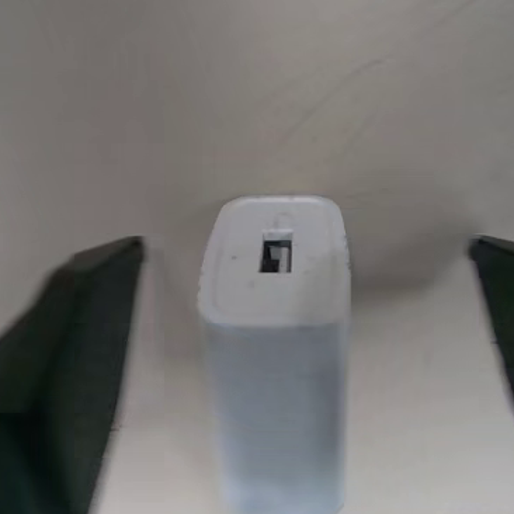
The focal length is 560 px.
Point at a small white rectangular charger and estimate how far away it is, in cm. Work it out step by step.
Location: (271, 365)
Edges: (205, 360), (346, 360)
Size in the image = 346 - 205 = 141 px
Real size ≈ 2.1 cm
Distance = focal length * real size / size in the image = 560 * 2.1 / 141 = 8.3 cm
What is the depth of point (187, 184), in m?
0.103
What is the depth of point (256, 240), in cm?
9.0
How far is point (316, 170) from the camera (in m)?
0.099
